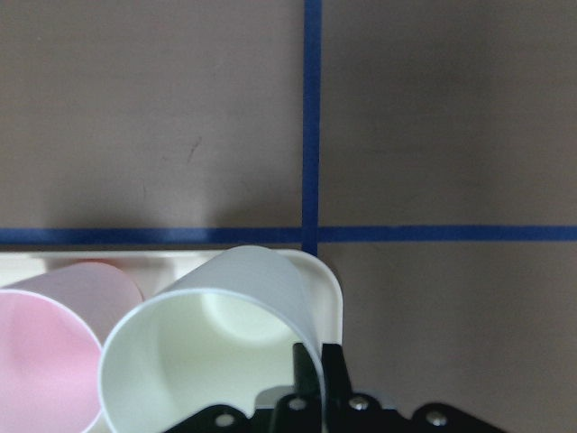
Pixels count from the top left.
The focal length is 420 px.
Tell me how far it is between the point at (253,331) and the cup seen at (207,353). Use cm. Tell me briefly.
About 2.7 cm.

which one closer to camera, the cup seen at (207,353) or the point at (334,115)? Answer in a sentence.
The cup seen at (207,353) is closer to the camera.

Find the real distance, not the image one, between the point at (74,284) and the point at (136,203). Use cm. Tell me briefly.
approx 6.7 cm

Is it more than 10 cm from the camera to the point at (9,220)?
yes

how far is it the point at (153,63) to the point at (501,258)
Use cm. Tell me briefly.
About 24.3 cm apart.

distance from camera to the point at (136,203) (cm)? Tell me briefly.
25.2 cm or so.

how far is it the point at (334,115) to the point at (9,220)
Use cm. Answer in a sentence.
That's roughly 20.4 cm.

